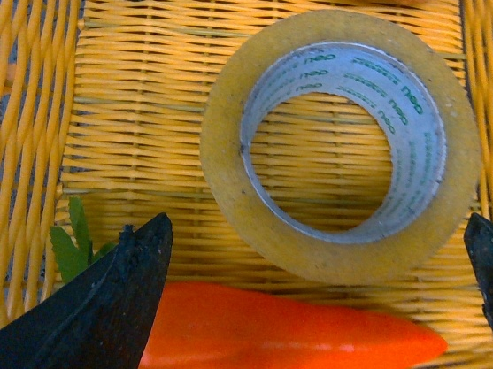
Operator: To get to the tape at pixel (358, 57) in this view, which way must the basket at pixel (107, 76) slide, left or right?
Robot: right
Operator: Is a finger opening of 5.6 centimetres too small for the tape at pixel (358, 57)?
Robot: yes
